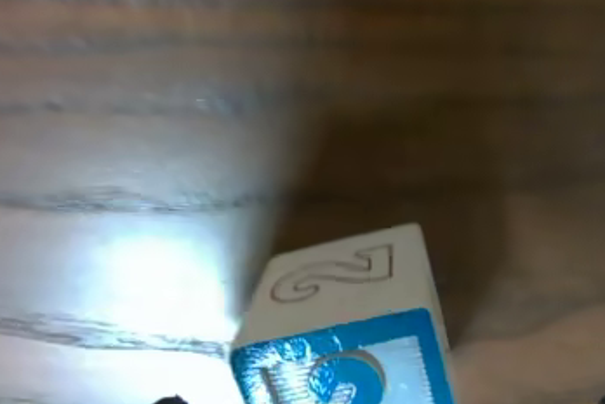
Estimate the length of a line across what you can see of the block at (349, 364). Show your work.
Actual size: about 3.0 cm
Edges: (240, 388), (446, 344)
Size in pixels = sqrt((446 - 240)^2 + (388 - 344)^2) = 211 px
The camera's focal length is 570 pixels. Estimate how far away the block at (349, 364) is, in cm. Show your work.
Depth = focal length * actual size / size in pixels = 570 * 3.0 / 211 = 8.1 cm
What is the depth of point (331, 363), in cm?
7.9
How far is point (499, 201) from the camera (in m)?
0.10
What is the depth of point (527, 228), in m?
0.10
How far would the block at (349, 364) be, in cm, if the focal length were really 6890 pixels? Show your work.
Depth = focal length * actual size / size in pixels = 6890 * 3.0 / 211 = 98.0 cm
